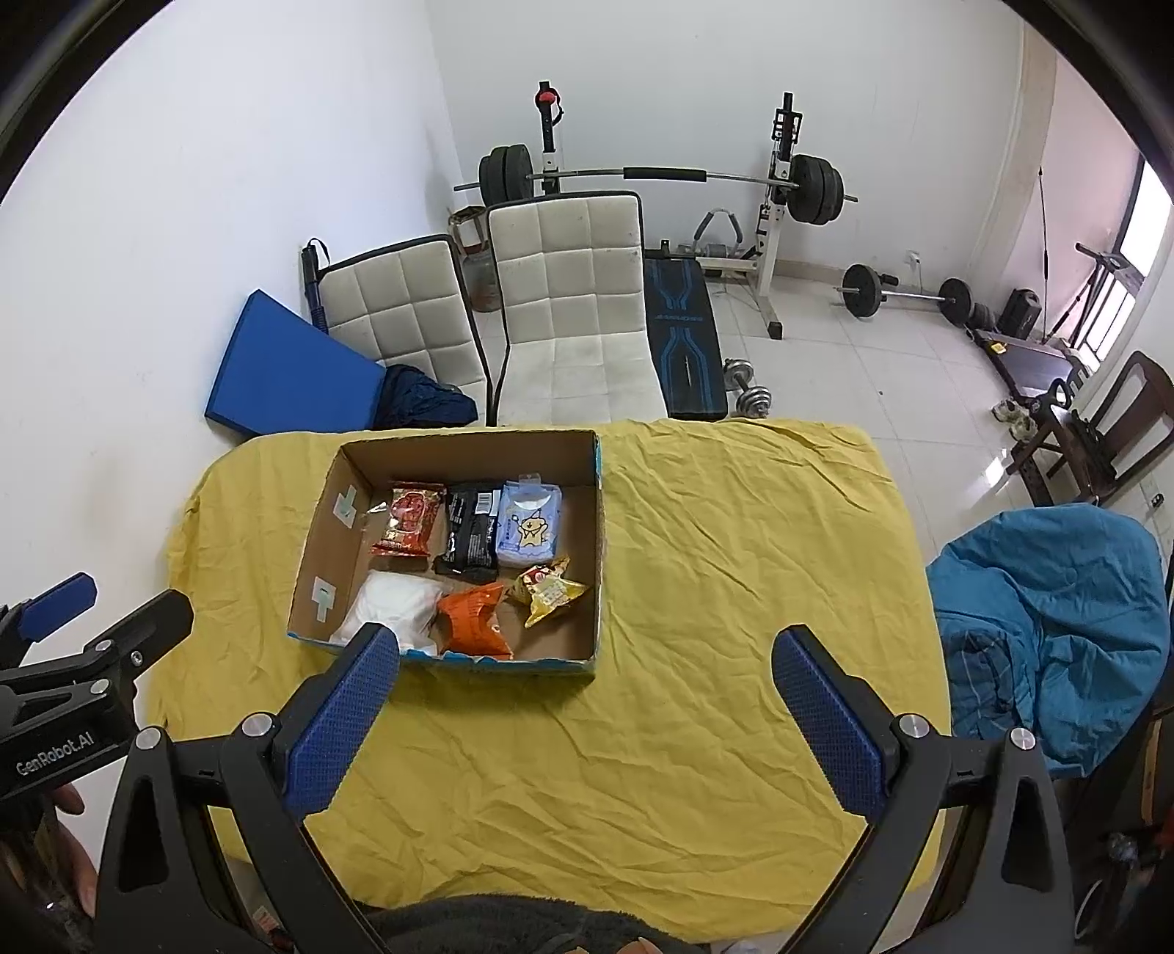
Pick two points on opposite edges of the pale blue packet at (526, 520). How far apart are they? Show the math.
Real size ≈ 7.2 cm
Opposite edges: (496, 519), (560, 523)
Size in the image = √((560 − 496)² + (523 − 519)²) = 64 px
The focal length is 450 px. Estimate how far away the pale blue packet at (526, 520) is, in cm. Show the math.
Distance = focal length × real size / size in the image = 450 × 7.2 / 64 = 50.6 cm
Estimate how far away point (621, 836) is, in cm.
34.8
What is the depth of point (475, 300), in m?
1.944
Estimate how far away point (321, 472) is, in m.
0.603
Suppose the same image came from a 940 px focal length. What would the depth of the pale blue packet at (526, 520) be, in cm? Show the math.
Distance = focal length × real size / size in the image = 940 × 7.2 / 64 = 105.8 cm
